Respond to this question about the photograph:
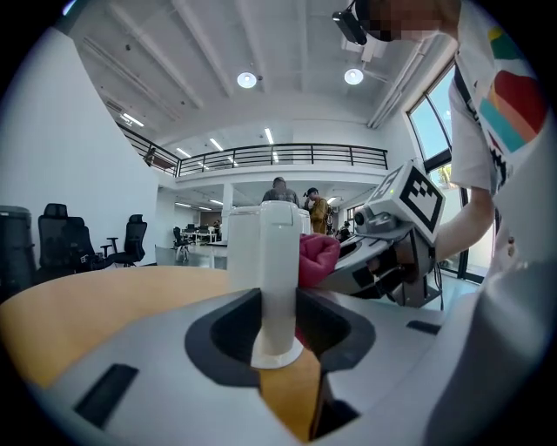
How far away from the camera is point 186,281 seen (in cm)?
46.7

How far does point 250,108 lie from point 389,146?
5325mm

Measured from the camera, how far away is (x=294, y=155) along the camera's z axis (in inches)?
161.18

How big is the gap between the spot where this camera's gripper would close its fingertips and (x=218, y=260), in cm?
439.6

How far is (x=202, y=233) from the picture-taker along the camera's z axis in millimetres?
7157

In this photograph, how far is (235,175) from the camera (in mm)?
3910

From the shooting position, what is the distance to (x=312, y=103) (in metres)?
3.86

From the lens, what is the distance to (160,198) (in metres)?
4.53

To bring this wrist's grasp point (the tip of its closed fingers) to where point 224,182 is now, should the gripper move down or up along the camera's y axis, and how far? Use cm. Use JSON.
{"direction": "up", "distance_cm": 137.6}

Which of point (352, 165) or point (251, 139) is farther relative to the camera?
point (251, 139)

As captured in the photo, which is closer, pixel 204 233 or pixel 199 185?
pixel 199 185

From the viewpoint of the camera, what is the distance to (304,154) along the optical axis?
4022 mm

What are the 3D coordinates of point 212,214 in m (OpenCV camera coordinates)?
(-4.295, -0.576, 8.217)

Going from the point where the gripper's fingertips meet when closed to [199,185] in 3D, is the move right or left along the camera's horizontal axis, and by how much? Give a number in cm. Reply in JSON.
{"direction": "left", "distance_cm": 274.2}

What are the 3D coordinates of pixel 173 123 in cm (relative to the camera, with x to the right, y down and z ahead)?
(-506.9, -490.1, 446.1)

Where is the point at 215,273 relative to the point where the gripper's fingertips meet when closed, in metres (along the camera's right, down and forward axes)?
(-0.326, 0.202, 0.505)

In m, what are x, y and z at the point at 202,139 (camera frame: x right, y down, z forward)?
(-3.971, -4.431, 5.715)

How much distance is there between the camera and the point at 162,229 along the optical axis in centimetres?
465.5

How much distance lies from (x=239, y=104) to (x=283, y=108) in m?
1.80

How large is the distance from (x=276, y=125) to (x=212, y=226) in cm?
650.9

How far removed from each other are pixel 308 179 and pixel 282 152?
1494mm

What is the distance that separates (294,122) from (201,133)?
392.0 cm

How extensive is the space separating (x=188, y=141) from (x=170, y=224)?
4.49 meters

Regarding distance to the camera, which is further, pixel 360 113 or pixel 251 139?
pixel 251 139

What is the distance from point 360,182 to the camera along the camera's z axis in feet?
11.53
